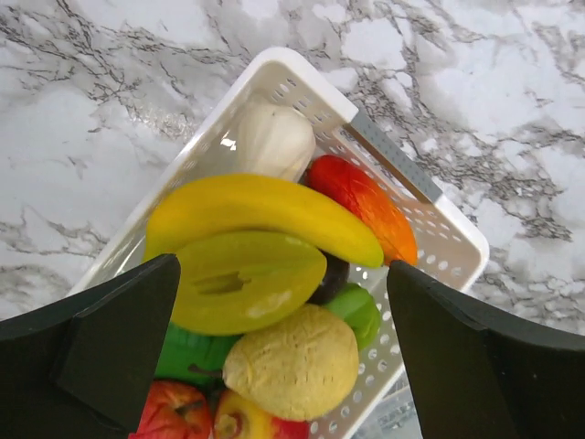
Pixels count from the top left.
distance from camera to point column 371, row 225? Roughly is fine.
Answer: 25 cm
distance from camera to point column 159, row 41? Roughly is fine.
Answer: 26 cm
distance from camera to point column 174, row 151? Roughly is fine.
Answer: 27 cm
